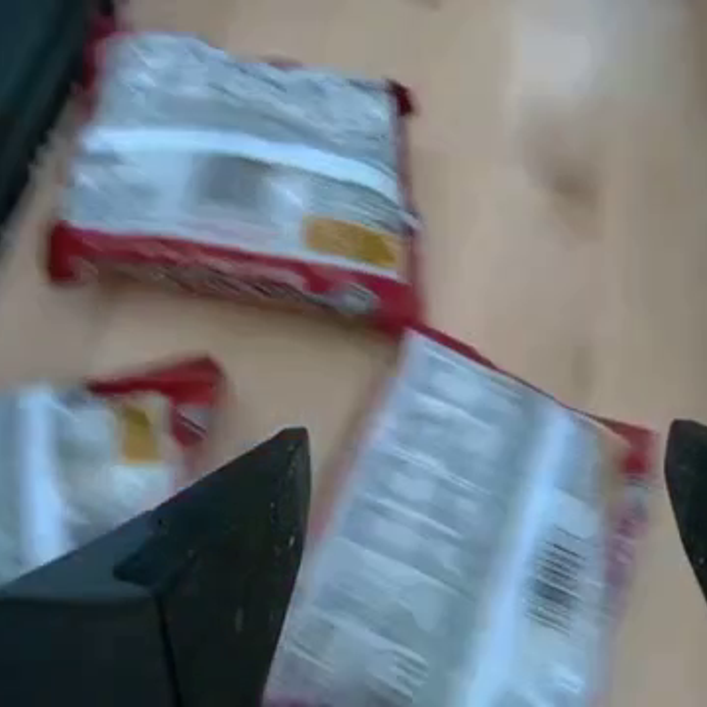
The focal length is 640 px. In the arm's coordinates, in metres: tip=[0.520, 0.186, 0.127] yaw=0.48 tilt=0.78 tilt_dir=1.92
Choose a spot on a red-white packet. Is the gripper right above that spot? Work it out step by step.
Red-white packet: at (468, 541)
Spot straight below the gripper: (431, 537)
Offset right in the image ~ 0.012 m
Offset up in the image ~ -0.002 m
Image right, in the arm's axes = (cos(yaw), sin(yaw)) = (cos(0.48), sin(0.48)) = (0.887, 0.462)
Image up, in the arm's axes = (-sin(yaw), cos(yaw)) = (-0.462, 0.887)
Move = offset right * image right + offset up * image up = 0.012 * (0.887, 0.462) + (-0.002) * (-0.462, 0.887) = (0.012, 0.004) m
Target = tip + move = (0.520, 0.186) + (0.012, 0.004) = (0.532, 0.190) m
Length of the move = sqrt(0.012**2 + 0.004**2) = 0.013 m
Lined up (within 0.02 m)? 0.013 < 0.02, so yes
